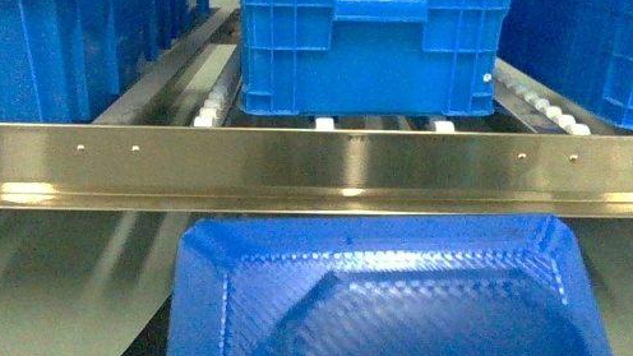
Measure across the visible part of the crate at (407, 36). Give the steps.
True span ≈ 29.4 cm
Edge pixels: (243, 36), (497, 36)
Span in the image = 497 − 243 = 254 px
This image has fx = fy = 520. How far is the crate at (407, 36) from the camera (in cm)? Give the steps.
Depth = focal length × true span / span in the image = 520 × 29.4 / 254 = 60.2 cm
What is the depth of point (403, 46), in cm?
59.3
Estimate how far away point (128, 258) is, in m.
0.906
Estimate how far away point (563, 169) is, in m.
0.560
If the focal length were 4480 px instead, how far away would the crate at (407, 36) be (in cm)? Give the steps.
Depth = focal length × true span / span in the image = 4480 × 29.4 / 254 = 518.6 cm
